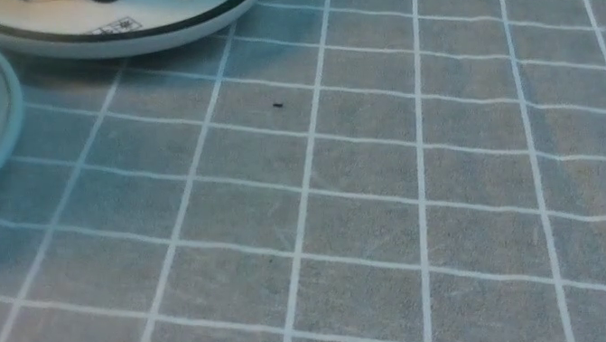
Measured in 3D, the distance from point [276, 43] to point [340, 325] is 193mm.
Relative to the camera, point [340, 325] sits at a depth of 290mm.
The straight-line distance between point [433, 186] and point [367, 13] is 150mm.
